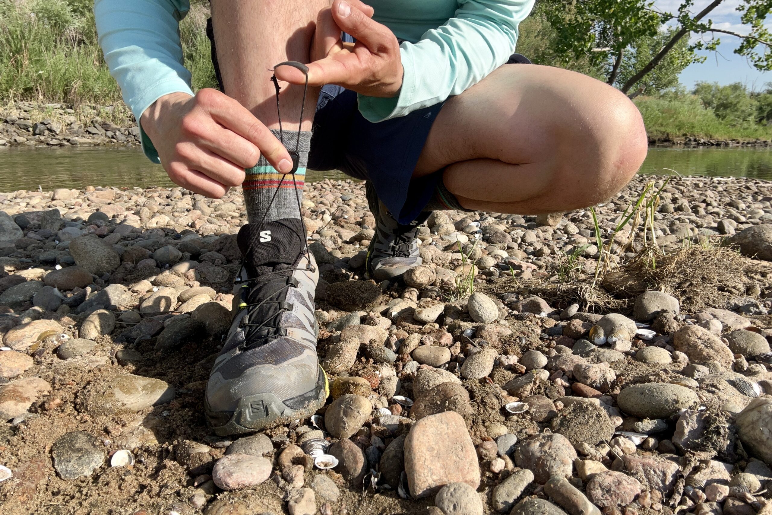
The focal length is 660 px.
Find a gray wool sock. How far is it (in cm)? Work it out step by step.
Position in the image: (272, 180)
Opposite edges: (256, 222), (304, 131)
Size in the image = √((304 - 256)² + (222 - 131)²) = 103 px
Physical size ≈ 11.1 cm
Distance from the camera = focal length × physical size / size in the image = 660 × 11.1 / 103 = 71.1 cm
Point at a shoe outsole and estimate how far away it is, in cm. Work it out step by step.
Position in the image: (270, 410)
Opposite edges: (211, 425), (329, 393)
Size in the image = √((329 - 211)² + (425 - 393)²) = 122 px
Physical size ≈ 11.0 cm
Distance from the camera = focal length × physical size / size in the image = 660 × 11.0 / 122 = 59.5 cm
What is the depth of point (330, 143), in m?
0.92
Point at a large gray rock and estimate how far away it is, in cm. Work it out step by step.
Position in the image: (125, 395)
Opposite edges: (79, 400), (174, 389)
Size in the image = √((174 - 79)² + (400 - 389)²) = 96 px
Physical size ≈ 9.1 cm
Distance from the camera = focal length × physical size / size in the image = 660 × 9.1 / 96 = 62.6 cm
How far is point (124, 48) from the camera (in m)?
0.68
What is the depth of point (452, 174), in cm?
85.9
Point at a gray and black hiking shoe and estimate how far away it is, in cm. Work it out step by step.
Position in the image: (269, 336)
Opposite edges: (255, 430), (285, 218)
Size in the image = √((285 - 255)² + (430 - 218)²) = 214 px
Physical size ≈ 21.2 cm
Distance from the camera = focal length × physical size / size in the image = 660 × 21.2 / 214 = 65.4 cm
